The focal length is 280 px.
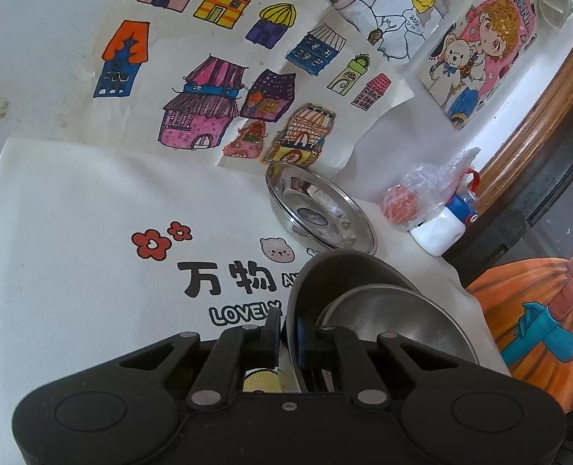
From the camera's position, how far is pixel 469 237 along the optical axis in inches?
29.00

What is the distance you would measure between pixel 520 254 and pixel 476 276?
0.17 metres

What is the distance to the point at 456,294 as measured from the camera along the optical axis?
19.10 inches

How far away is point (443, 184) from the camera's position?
1.496 feet

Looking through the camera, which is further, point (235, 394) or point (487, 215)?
point (487, 215)

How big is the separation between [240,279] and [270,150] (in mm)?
190

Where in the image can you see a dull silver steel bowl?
(362, 282)

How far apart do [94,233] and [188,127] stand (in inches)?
6.35

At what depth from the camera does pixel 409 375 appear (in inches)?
2.53

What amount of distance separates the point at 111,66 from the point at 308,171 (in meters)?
0.29

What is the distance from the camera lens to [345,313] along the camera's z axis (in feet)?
0.58

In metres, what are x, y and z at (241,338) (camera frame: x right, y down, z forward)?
(-0.016, 0.037, 0.092)

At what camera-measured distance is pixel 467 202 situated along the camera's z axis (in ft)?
1.59

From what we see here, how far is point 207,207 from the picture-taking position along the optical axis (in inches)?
10.68

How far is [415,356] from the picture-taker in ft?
0.26

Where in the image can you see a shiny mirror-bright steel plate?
(321, 214)

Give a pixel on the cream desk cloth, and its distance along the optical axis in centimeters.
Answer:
(78, 233), 16.8 centimeters

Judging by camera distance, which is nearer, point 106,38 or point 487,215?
point 106,38

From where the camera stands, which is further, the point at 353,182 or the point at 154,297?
the point at 353,182

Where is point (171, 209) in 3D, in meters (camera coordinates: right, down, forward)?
(-0.104, -0.021, 0.241)
